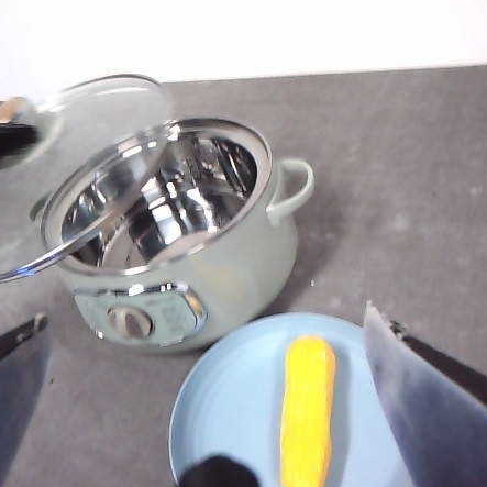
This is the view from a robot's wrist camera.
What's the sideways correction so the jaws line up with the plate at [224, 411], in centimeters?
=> Best guess: 1.1 centimeters right.
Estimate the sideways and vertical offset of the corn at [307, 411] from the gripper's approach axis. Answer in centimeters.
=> It's 7.1 centimeters right and 18.7 centimeters down.
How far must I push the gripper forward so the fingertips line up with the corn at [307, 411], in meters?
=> The corn at [307, 411] is 0.194 meters ahead.
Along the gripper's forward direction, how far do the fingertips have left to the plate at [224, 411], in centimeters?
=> Something like 23.9 centimeters.
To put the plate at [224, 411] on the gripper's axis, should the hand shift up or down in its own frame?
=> Move the gripper down.
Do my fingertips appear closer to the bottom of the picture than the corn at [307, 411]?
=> No.
